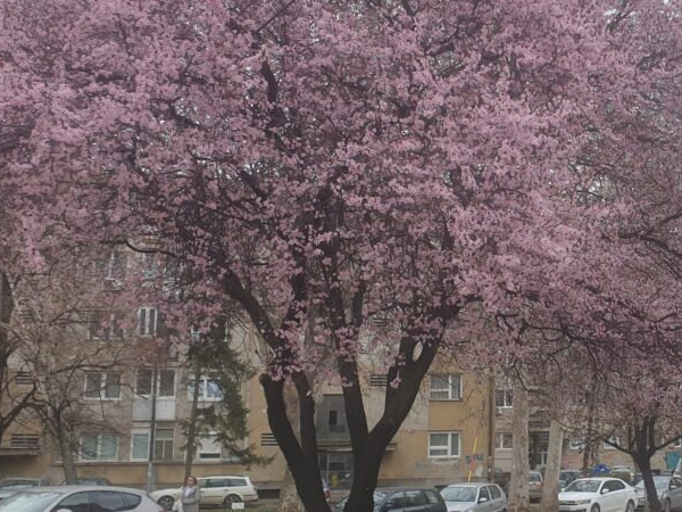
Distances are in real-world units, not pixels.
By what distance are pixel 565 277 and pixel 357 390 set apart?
3933mm

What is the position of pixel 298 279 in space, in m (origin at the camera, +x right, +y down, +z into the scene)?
(-0.56, 0.30, 11.79)

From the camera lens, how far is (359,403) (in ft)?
41.4

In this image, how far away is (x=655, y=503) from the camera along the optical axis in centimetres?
2486

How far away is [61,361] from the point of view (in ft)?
82.9

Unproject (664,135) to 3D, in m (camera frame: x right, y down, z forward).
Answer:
(4.40, -1.63, 12.15)

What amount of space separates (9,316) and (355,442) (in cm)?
1777

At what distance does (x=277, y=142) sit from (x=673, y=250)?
5728 mm

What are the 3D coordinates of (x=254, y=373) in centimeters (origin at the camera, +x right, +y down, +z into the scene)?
(-295, 400, 3071)

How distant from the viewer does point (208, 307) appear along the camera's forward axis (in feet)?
39.9

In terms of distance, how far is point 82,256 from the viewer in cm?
1311

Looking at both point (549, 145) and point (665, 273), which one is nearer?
point (549, 145)

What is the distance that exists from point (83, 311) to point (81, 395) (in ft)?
12.4

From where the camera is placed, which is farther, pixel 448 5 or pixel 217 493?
pixel 217 493

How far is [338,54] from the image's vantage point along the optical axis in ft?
35.9

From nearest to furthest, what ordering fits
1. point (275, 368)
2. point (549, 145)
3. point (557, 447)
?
point (549, 145), point (275, 368), point (557, 447)

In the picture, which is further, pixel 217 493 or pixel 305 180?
pixel 217 493

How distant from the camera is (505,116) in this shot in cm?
952

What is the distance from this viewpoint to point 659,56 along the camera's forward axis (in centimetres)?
1208

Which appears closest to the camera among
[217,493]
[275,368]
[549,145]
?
[549,145]

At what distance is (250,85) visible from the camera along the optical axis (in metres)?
10.1

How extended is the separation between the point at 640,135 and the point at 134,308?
24.5 ft

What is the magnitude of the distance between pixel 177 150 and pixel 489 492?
2044 centimetres
